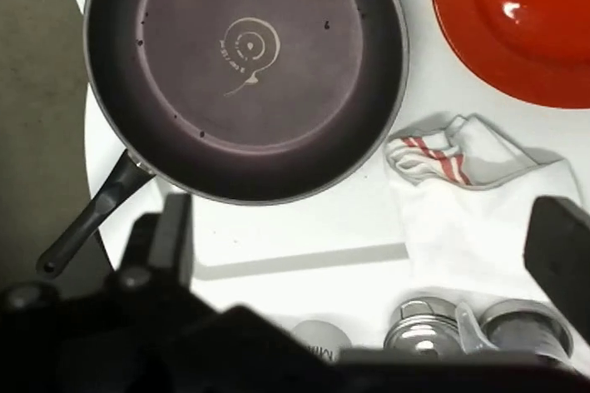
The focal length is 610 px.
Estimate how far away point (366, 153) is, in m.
0.591
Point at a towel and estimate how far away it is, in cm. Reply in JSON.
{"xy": [479, 216], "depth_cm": 62.8}
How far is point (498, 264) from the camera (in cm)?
65.1
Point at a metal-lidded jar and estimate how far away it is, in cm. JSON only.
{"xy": [426, 326], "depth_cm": 71.4}
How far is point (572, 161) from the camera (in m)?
0.601
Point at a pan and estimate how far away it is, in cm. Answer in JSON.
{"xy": [250, 90], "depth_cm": 64.7}
